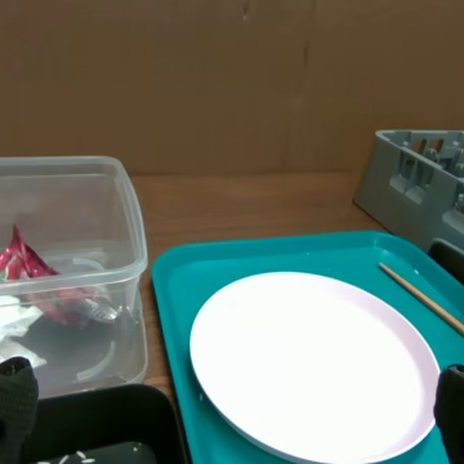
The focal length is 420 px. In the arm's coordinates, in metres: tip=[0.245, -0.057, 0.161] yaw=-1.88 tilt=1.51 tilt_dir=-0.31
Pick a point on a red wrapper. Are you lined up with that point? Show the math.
Red wrapper: at (21, 264)
Going straight down, the gripper lands: below the picture
Gap right in the picture ≈ -0.168 m
Gap up in the picture ≈ 0.223 m
Picture right, in the arm's axes = (cos(yaw), sin(yaw)) = (cos(-1.88), sin(-1.88)) = (-0.304, -0.953)
Picture up, in the arm's axes = (-sin(yaw), cos(yaw)) = (0.953, -0.304)
Move = gap right × picture right + gap up × picture up = -0.168 × (-0.304, -0.953) + 0.223 × (0.953, -0.304) = (0.264, 0.092) m
Goal = tip + move = (0.245, -0.057) + (0.264, 0.092) = (0.509, 0.035) m
Distance to move = √(0.264² + 0.092²) = 0.280 m
Lined up (within 0.02 m)? 0.280 ≥ 0.02, so no
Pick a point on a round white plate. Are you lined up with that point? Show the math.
Round white plate: at (316, 365)
Going straight down, the gripper lands: below the picture
Gap right in the picture ≈ 0.079 m
Gap up in the picture ≈ 0.164 m
Picture right, in the arm's axes = (cos(yaw), sin(yaw)) = (cos(-1.88), sin(-1.88)) = (-0.304, -0.953)
Picture up, in the arm's axes = (-sin(yaw), cos(yaw)) = (0.953, -0.304)
Move = gap right × picture right + gap up × picture up = 0.079 × (-0.304, -0.953) + 0.164 × (0.953, -0.304) = (0.132, -0.125) m
Goal = tip + move = (0.245, -0.057) + (0.132, -0.125) = (0.377, -0.182) m
Distance to move = √(0.132² + (-0.125)²) = 0.182 m
Lined up (within 0.02 m)? 0.182 ≥ 0.02, so no
